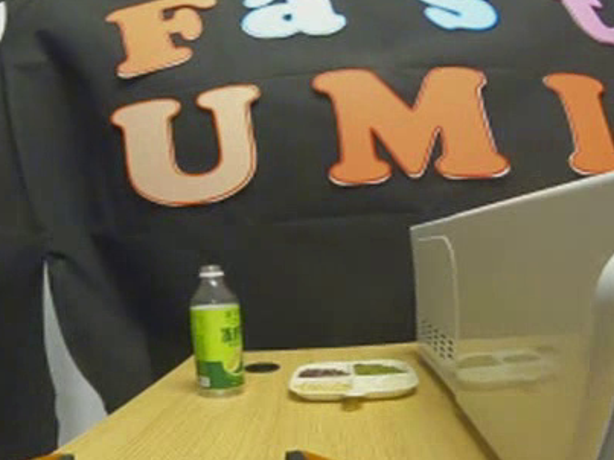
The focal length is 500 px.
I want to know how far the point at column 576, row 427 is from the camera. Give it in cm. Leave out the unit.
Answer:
22.0
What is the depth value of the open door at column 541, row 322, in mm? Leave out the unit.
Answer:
288
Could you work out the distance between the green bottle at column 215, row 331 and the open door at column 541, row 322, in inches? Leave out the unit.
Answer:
16.2
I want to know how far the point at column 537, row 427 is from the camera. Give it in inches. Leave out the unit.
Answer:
10.8
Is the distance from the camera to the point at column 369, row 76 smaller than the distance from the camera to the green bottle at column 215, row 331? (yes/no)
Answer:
No
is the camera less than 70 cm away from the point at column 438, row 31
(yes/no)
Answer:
No
